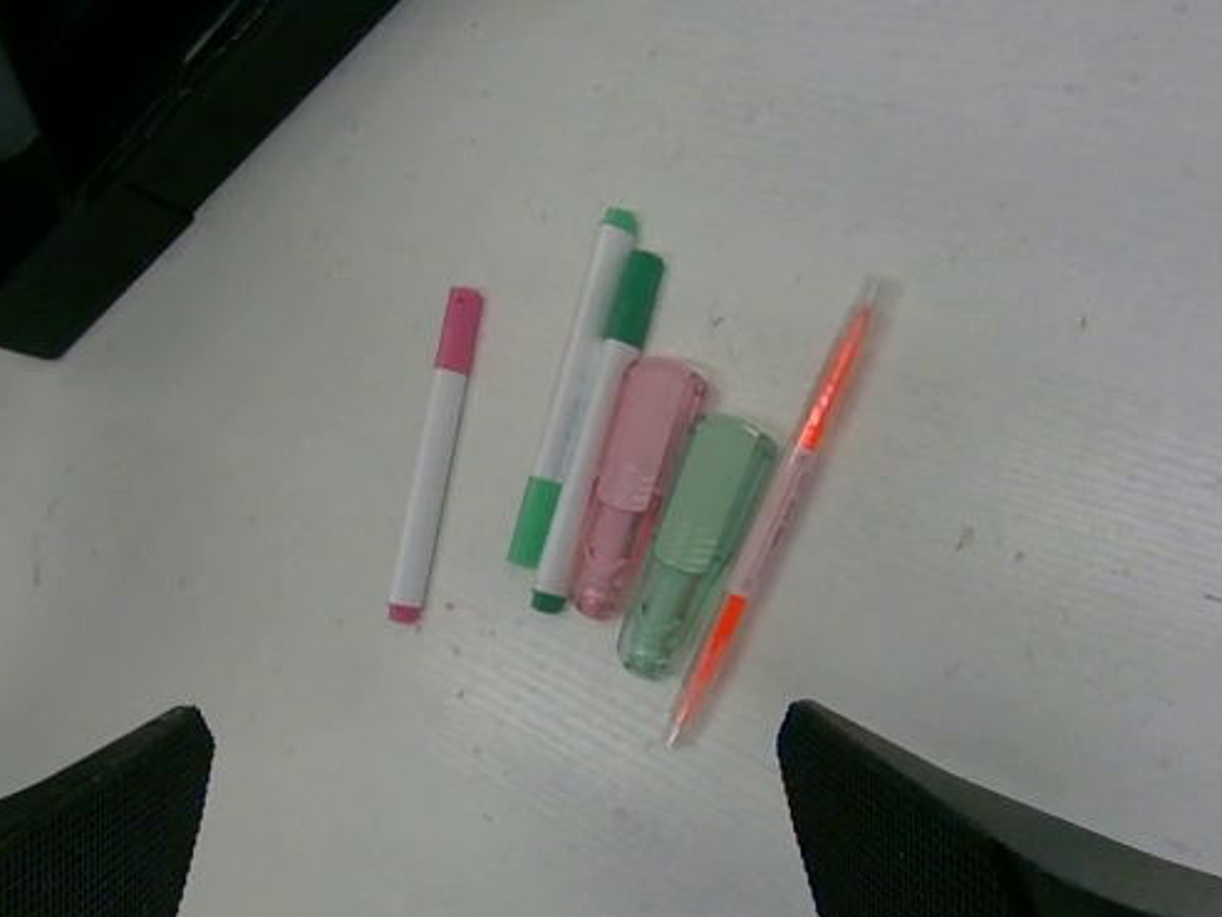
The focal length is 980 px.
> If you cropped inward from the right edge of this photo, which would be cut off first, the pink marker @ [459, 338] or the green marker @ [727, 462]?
the green marker
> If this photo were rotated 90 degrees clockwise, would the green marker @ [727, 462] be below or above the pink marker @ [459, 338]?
below
